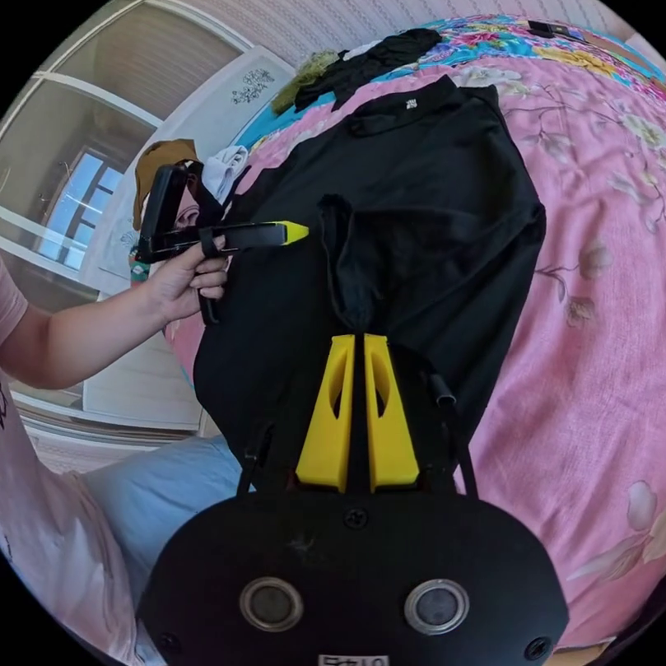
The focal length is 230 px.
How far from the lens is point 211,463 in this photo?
0.394m

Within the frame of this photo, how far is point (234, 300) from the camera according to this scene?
12.81 inches

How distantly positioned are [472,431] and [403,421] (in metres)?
0.076

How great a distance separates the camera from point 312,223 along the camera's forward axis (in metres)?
0.269

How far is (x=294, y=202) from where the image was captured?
1.036 feet

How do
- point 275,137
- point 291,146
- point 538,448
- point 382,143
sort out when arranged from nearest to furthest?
point 538,448 < point 382,143 < point 291,146 < point 275,137

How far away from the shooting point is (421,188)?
17.9cm

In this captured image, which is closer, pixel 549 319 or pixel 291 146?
pixel 549 319

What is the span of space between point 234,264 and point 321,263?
205mm

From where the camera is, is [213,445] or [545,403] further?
[213,445]

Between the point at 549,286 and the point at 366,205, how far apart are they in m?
0.187

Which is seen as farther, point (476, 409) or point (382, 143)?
point (382, 143)

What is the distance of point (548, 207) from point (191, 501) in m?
0.624

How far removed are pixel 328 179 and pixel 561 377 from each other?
0.331 meters

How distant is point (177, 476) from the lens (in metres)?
0.343

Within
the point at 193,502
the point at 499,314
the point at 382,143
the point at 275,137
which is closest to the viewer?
the point at 499,314

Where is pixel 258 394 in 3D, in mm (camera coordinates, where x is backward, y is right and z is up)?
(-250, -85, -69)

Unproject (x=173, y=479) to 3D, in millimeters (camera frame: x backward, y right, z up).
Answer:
(-335, -316, -275)

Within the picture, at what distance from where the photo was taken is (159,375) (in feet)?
3.683

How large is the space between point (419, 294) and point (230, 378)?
0.259m

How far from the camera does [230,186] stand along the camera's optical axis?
0.522 metres

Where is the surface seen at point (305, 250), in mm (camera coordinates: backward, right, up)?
(-257, -33, 94)

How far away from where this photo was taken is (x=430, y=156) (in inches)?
7.15
